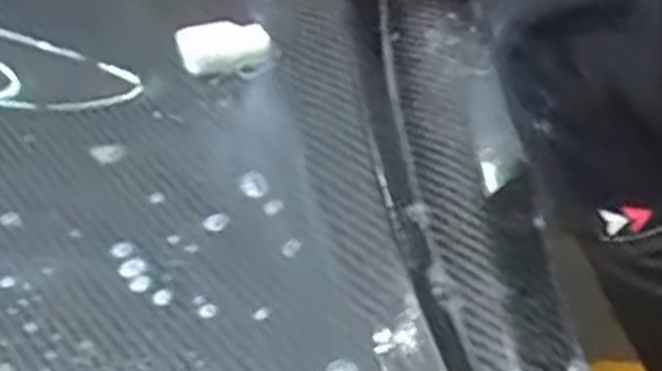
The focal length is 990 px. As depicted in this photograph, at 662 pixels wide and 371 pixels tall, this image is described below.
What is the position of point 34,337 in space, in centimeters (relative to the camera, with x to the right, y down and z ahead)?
(-12.7, 6.5, 42.1)

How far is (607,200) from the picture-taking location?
436 mm

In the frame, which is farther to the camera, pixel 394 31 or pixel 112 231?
pixel 394 31

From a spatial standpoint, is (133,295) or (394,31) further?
(394,31)

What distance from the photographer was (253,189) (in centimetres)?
48.9

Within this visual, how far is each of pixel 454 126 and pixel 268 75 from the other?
111 mm

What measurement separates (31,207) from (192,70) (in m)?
0.127

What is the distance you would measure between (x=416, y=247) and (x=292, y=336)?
0.083 meters

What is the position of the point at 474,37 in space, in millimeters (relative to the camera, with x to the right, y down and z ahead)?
(82, -85, 571)

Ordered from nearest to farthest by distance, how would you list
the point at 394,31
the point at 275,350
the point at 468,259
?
the point at 275,350 → the point at 468,259 → the point at 394,31

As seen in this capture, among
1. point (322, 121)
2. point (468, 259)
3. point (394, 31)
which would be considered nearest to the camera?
point (468, 259)

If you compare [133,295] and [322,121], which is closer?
[133,295]

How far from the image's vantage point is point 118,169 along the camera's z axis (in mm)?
498

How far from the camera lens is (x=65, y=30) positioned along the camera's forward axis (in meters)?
0.889

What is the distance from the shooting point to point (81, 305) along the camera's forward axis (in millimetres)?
430

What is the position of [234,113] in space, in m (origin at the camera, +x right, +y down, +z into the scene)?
(-0.053, -0.039, 0.538)

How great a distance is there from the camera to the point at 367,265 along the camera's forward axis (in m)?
0.449

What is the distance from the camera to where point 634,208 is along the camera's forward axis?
43.0 centimetres

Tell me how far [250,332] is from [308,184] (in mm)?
97

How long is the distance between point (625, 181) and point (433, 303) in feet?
0.324

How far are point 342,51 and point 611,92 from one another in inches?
9.24

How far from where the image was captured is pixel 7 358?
1.356ft

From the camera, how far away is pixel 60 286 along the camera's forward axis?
0.440 m
